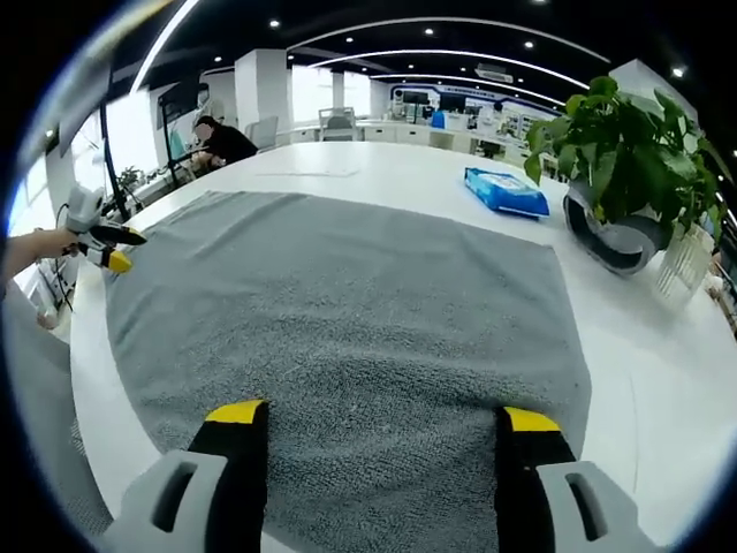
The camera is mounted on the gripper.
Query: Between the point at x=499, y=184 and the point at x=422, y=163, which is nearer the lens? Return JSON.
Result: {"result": "point at x=499, y=184"}
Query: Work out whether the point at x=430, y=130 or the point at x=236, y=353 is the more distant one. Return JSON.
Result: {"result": "point at x=430, y=130"}
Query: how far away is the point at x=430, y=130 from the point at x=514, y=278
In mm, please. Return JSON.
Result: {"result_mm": 2539}
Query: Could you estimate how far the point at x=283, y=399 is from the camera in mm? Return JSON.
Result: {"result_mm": 116}
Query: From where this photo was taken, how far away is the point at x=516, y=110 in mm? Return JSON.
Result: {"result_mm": 3574}
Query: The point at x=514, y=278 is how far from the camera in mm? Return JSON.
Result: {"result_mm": 198}
